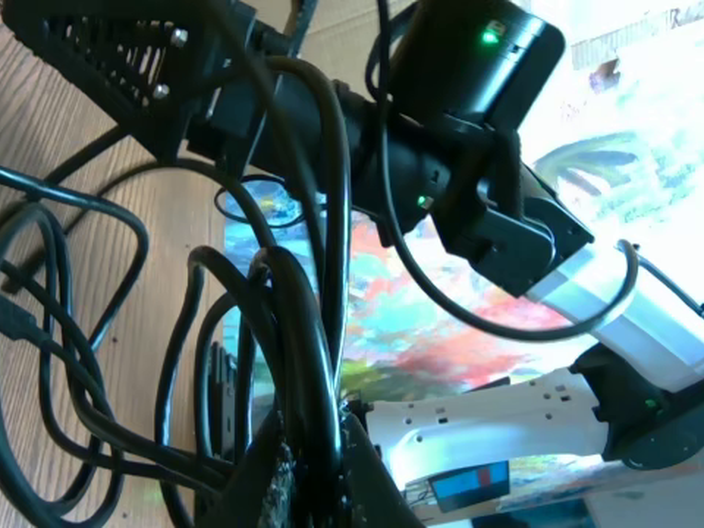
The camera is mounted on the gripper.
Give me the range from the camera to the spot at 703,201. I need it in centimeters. I'd say 119.8 centimeters.
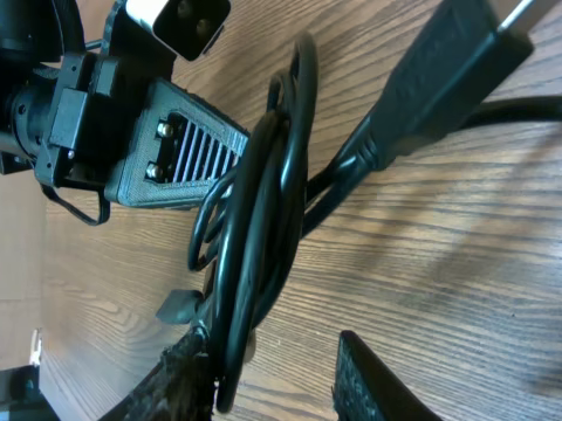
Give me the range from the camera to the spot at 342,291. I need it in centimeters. I'd say 26.0 centimeters.
